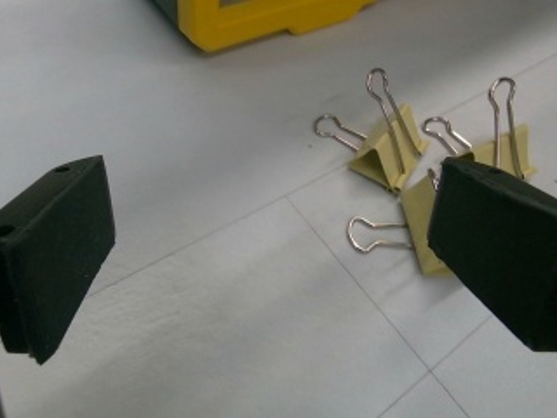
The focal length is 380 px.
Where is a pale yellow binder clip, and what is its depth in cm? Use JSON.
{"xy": [387, 155], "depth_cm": 17.9}
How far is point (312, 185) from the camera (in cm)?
18.3
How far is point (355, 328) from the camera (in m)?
0.148
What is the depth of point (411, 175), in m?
0.193
